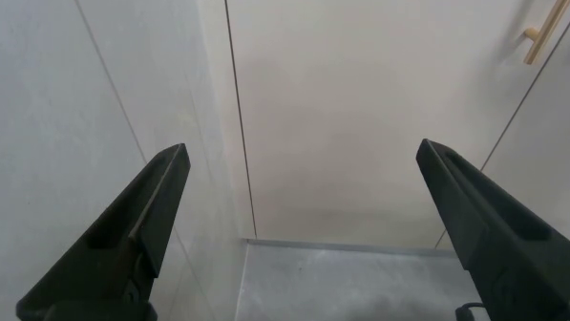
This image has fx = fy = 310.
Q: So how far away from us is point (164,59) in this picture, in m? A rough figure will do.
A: It's roughly 0.27 m from the lens.
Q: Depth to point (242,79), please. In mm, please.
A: It's about 426 mm away.
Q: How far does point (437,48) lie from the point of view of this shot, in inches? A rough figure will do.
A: Depth: 15 in.
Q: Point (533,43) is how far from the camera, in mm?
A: Depth: 375 mm.
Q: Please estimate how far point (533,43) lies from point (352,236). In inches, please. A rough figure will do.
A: Just about 18 in.
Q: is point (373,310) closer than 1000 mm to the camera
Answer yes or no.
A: Yes.
